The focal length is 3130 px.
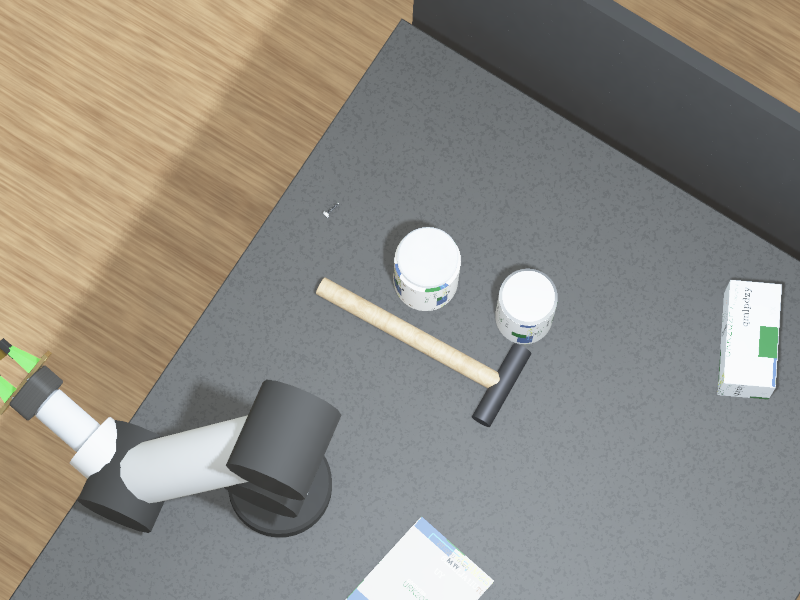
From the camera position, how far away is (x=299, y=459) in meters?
3.62

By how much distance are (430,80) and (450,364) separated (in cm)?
38.9

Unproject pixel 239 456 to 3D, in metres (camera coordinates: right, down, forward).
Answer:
(-0.186, 0.182, 3.628)

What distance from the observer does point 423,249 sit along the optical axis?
3.93m

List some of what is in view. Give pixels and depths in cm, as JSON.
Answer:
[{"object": "can", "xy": [526, 306], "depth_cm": 392.5}, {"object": "box", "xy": [749, 339], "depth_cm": 395.9}]

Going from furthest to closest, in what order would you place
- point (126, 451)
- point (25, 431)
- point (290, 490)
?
point (25, 431), point (126, 451), point (290, 490)

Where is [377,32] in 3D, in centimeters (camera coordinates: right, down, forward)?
(-3.6, -42.4, 495.2)

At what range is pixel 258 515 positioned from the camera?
12.894 ft

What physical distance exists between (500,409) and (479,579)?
0.733 feet

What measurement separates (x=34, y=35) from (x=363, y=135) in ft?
3.35

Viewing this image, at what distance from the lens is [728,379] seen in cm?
394.6

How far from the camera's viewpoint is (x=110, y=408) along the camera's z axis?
479.6cm

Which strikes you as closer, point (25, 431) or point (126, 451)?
point (126, 451)

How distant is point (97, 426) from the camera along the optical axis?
12.836 ft

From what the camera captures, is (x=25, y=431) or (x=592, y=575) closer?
(x=592, y=575)

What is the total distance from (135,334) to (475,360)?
38.11 inches

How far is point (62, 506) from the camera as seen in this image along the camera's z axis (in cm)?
475.7

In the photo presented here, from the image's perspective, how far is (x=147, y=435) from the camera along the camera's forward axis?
12.747ft
